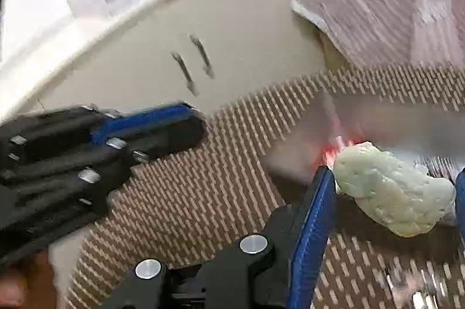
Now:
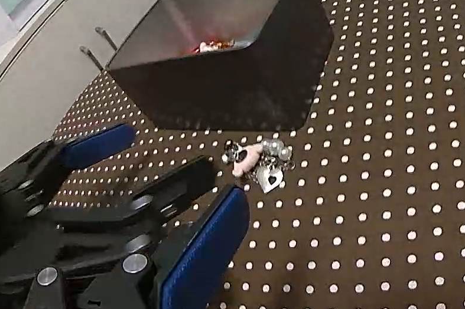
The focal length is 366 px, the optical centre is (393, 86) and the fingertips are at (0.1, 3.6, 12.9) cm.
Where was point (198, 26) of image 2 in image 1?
[347, 118]
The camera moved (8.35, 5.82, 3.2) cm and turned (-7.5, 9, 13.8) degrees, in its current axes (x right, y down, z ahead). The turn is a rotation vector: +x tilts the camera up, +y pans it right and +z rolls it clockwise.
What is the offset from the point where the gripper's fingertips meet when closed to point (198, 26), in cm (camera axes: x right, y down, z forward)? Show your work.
In image 1: (347, 118)
Lens distortion: too large to triangulate
Estimated depth ≈ 27.7 cm
Right of the camera ≈ -16.6 cm
Down from the camera ≈ -5.1 cm
From the fingertips = (right, down, depth) − fingertips = (-16.6, -5.1, 27.7) − (0.1, 3.6, 12.9) = (-16.7, -8.7, 14.8) cm
Between the fingers? no
